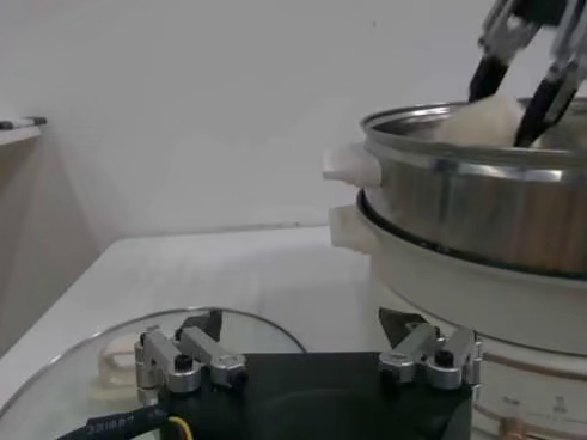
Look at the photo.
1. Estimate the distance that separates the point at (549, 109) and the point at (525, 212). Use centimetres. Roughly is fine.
Roughly 9 cm in a straight line.
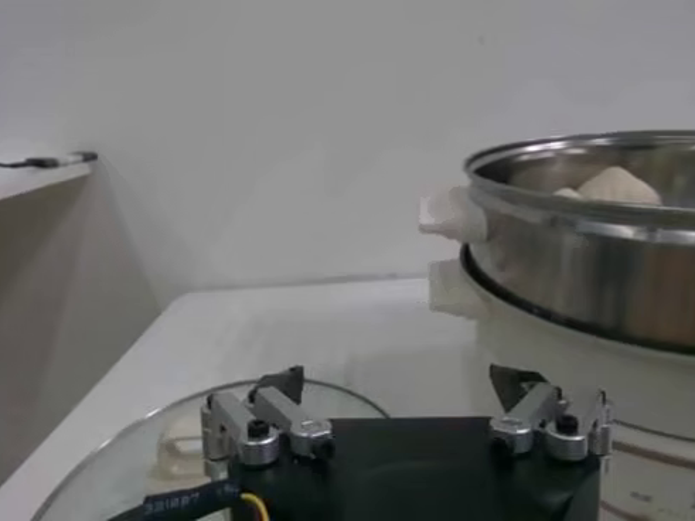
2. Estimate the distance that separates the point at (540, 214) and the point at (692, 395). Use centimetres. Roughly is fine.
Roughly 12 cm in a straight line.
